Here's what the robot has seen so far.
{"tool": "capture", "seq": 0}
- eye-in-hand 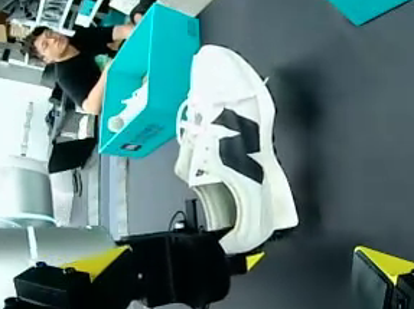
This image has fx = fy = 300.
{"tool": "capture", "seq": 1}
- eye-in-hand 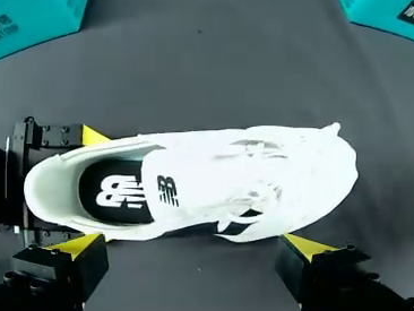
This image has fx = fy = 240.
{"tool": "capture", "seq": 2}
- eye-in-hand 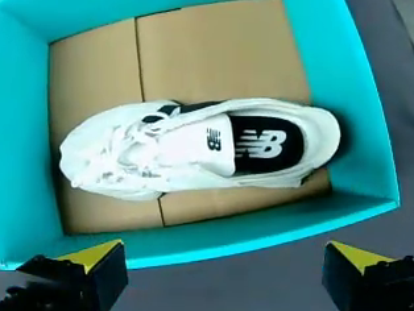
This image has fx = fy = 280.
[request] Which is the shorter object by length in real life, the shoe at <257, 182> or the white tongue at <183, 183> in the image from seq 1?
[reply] The white tongue.
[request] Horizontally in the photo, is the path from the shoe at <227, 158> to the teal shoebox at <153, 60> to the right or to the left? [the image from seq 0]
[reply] Left.
